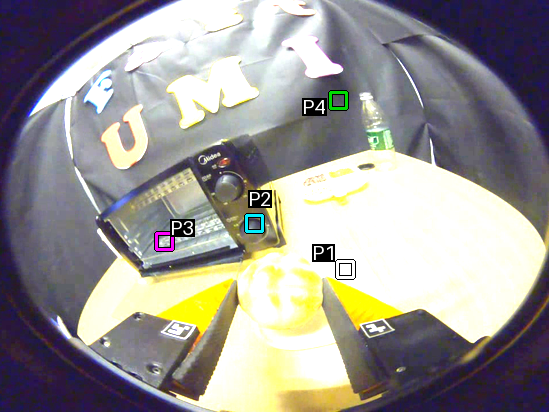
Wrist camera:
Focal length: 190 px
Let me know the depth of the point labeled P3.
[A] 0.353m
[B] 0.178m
[A] 0.353m
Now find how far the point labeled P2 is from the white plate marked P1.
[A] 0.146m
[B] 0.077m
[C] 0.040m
[A] 0.146m
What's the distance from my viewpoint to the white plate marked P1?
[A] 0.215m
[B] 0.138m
[A] 0.215m
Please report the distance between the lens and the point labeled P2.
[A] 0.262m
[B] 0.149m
[A] 0.262m
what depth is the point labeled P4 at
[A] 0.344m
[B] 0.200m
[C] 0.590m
[C] 0.590m
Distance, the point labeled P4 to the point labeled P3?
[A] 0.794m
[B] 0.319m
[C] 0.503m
[A] 0.794m
